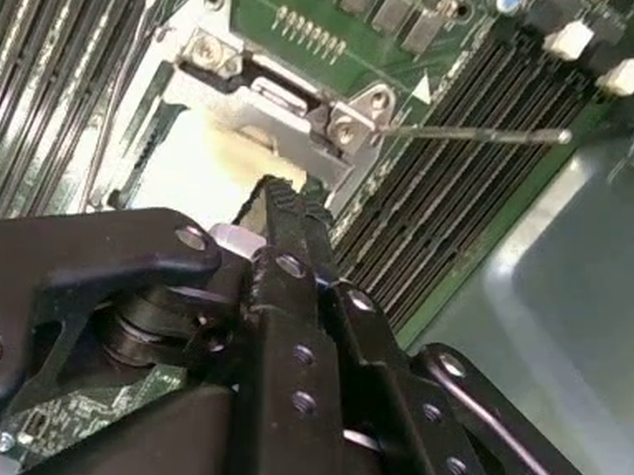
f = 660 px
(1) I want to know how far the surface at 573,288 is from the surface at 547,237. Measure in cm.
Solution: 2.6 cm.
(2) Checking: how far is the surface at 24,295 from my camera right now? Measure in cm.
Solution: 7.6 cm.
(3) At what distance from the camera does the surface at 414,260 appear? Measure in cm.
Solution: 22.3 cm.
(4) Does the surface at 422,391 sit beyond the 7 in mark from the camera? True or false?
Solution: False.
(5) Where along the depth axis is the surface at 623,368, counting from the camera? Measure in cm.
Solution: 16.8 cm.
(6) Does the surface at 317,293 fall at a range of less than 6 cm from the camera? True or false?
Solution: False.
